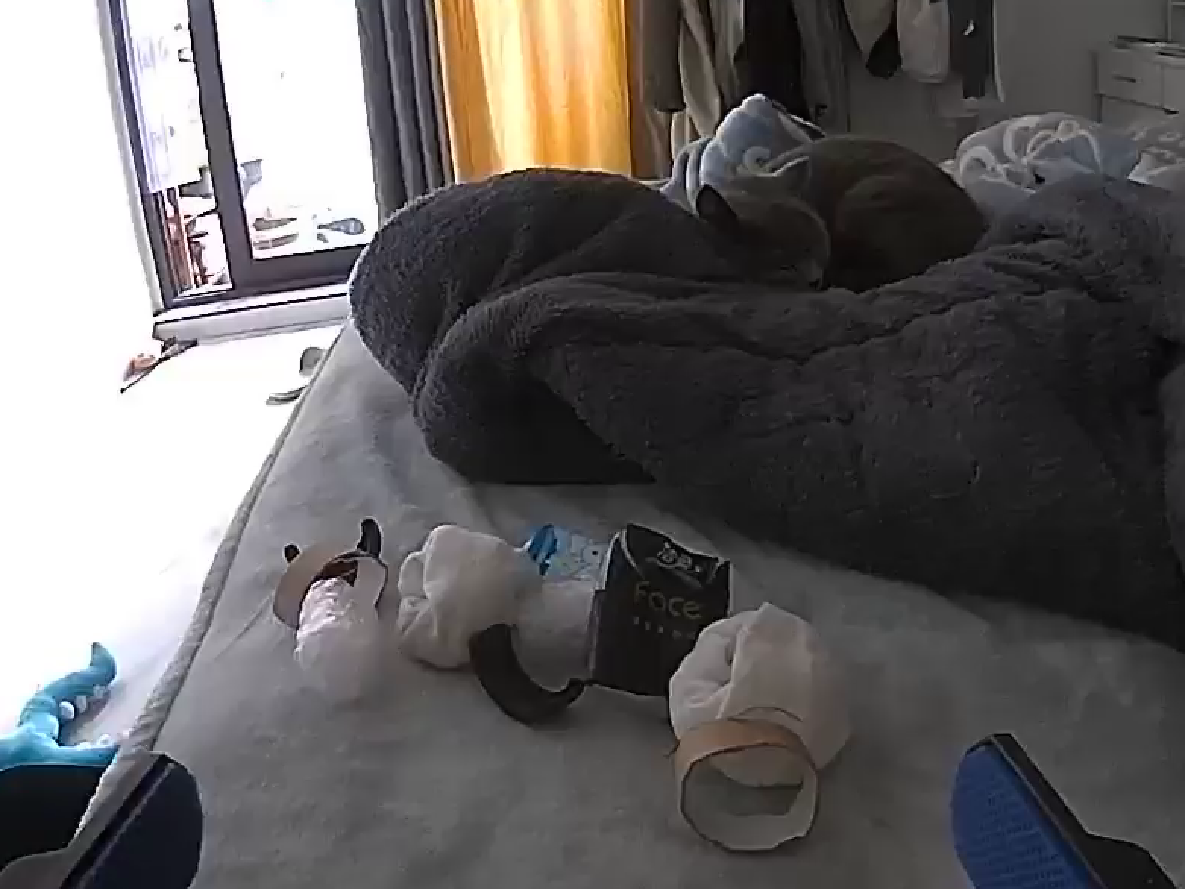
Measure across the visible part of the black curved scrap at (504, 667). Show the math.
Actual span ~ 5.0 cm
Edges: (469, 642), (564, 712)
Span in pixels = sqrt((564 - 469)**2 + (712 - 642)**2) = 118 px
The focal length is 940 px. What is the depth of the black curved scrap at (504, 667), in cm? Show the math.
Distance from the camera = focal length * actual span / span in pixels = 940 * 5.0 / 118 = 39.8 cm
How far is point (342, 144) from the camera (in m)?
2.411
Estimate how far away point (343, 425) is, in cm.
67.0
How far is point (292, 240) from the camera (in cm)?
253.7
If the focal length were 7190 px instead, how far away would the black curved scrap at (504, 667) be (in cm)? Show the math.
Distance from the camera = focal length * actual span / span in pixels = 7190 * 5.0 / 118 = 304.7 cm
